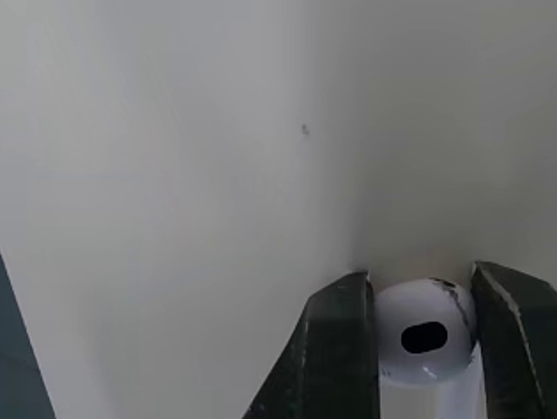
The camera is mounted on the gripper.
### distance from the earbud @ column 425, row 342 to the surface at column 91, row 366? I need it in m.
I'd say 0.051 m.

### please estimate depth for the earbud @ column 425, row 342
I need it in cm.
Around 8.8 cm.

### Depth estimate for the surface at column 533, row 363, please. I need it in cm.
Somewhere near 6.8 cm.

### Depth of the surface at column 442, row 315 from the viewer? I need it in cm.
Roughly 8.6 cm.

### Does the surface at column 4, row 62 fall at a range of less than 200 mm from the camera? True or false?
True

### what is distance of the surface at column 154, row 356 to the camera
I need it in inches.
Depth: 4.2 in.

